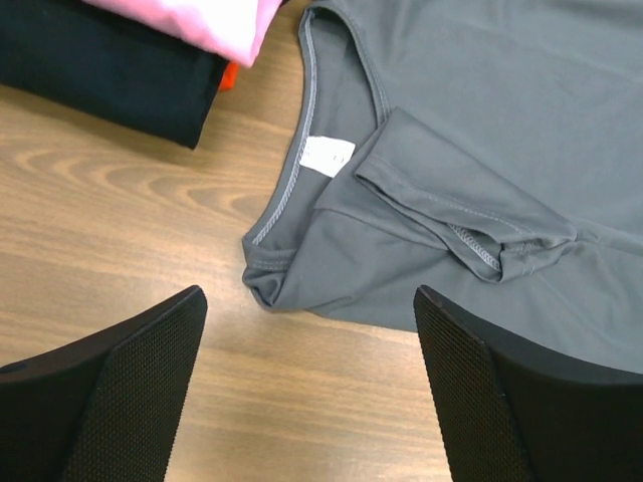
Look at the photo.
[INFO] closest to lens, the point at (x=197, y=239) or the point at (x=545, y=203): the point at (x=197, y=239)
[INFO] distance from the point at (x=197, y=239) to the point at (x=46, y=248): 8.5 centimetres
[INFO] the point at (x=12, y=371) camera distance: 7.3 centimetres
